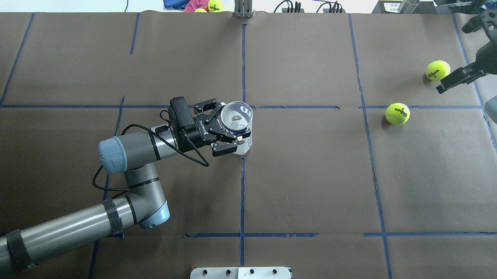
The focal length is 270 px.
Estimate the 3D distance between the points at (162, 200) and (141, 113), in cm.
34.7
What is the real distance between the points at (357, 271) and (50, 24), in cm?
133.1
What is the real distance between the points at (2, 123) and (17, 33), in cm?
36.3
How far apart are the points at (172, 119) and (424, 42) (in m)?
0.958
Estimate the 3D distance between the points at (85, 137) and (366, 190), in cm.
87.8
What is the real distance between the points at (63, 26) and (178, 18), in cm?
42.5
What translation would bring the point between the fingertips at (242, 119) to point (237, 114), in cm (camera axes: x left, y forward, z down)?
1.5, 6.0, -1.6
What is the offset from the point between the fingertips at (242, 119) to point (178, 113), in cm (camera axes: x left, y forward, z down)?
12.3, -13.6, -0.2
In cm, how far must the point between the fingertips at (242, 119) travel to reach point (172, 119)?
19.0
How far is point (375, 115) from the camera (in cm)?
89.1
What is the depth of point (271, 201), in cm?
79.1
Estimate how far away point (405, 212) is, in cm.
78.6
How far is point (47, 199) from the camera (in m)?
0.785
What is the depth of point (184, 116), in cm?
54.4
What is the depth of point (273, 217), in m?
0.774
